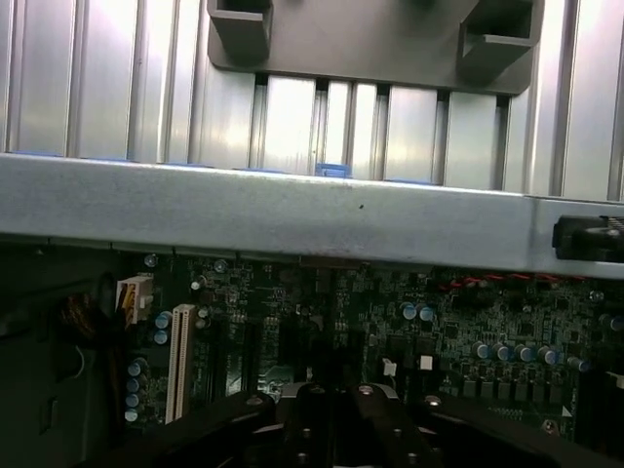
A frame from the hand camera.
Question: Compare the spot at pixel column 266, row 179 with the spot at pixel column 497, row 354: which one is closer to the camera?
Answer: spot at pixel column 266, row 179

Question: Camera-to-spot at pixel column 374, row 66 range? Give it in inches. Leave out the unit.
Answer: 9.7

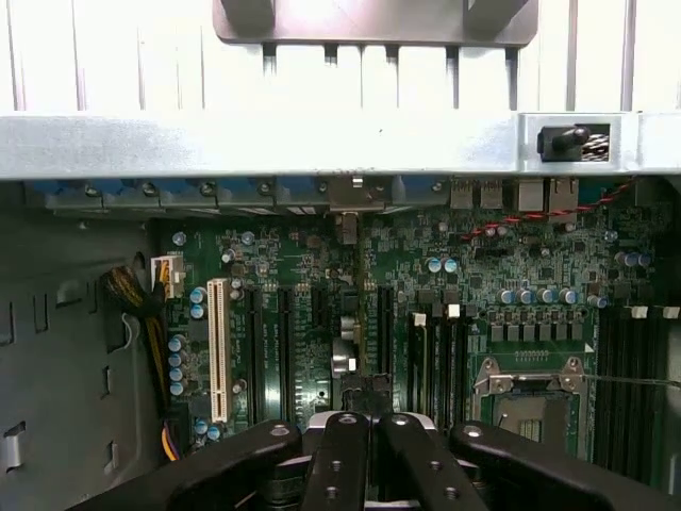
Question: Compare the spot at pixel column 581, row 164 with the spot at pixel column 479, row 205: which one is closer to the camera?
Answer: spot at pixel column 581, row 164

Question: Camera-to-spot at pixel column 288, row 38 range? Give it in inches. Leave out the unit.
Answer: 10.5

